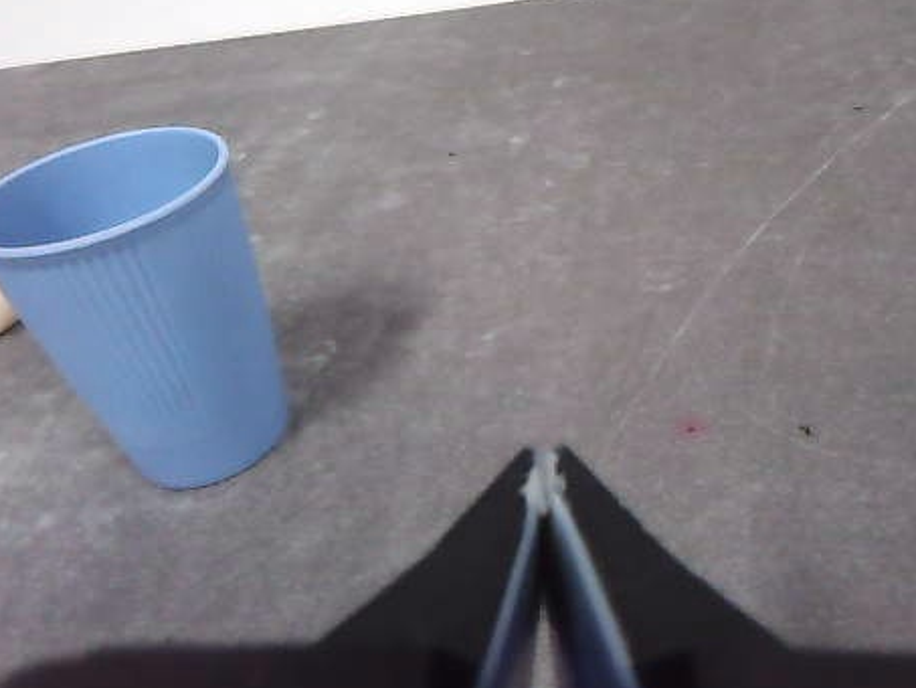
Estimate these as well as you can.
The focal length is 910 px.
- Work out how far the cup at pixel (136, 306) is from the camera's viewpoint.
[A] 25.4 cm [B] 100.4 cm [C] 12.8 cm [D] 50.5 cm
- [A]
